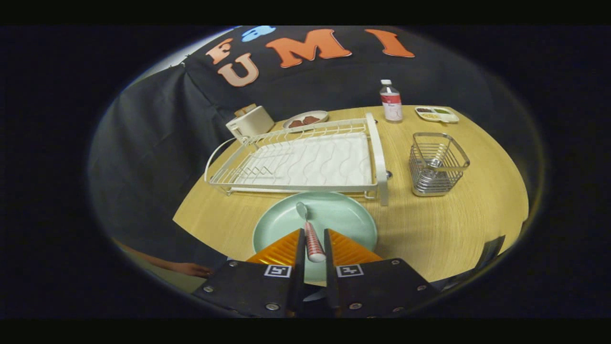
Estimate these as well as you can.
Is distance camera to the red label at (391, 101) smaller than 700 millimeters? Yes.
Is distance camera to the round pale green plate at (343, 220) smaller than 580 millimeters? Yes.
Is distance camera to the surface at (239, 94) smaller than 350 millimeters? No.
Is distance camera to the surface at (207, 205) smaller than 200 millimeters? No.
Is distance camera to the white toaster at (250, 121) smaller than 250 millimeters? No.
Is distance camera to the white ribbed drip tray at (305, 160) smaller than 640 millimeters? Yes.
